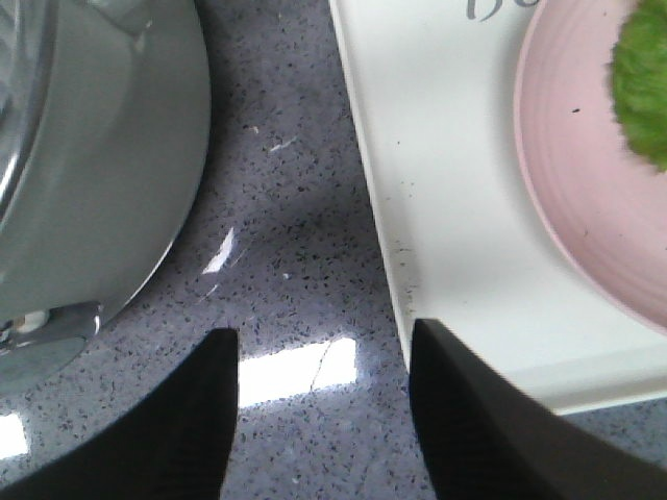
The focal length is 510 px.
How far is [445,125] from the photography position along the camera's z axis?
24.6 cm

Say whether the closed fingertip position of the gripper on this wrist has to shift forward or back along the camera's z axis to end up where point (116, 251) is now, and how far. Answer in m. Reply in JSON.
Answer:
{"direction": "forward", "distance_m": 0.070}

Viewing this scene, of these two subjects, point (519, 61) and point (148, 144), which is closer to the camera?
point (148, 144)

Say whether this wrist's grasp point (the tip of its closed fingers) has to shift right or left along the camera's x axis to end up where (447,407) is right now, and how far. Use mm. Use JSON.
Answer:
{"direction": "right", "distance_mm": 22}

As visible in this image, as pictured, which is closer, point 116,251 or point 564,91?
point 116,251

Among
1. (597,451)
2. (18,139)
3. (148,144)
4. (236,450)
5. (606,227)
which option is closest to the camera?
(597,451)

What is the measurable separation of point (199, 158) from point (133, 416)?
162mm

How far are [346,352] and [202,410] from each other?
0.556 feet

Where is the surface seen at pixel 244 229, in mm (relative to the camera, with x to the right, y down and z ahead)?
(-39, 1, 259)

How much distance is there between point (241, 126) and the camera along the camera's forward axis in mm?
262

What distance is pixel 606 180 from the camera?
0.777 ft

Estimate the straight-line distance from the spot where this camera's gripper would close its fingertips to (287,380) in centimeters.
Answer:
14.2

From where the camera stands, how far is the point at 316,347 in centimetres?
25.3

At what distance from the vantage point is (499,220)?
0.790 feet

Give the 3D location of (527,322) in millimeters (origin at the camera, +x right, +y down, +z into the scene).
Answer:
(94, 43, 237)

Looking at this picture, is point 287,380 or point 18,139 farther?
point 287,380

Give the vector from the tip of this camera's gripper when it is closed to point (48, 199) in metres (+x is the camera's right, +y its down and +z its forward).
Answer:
(-0.076, -0.038, 0.024)

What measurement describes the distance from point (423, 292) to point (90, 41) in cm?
17.0

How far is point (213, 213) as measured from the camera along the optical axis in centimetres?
26.2

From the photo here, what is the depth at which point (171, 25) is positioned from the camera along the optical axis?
0.194 meters

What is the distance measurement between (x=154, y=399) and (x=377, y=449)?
18.9 centimetres

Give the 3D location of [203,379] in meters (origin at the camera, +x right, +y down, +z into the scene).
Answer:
(-0.020, 0.026, 0.090)

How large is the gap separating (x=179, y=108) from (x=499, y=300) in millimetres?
163

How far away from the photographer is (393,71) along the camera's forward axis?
0.249 m

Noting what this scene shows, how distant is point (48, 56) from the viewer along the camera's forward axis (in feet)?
0.429

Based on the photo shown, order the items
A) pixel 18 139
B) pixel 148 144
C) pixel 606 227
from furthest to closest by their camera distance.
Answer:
pixel 606 227, pixel 148 144, pixel 18 139

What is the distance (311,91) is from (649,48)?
0.150 meters
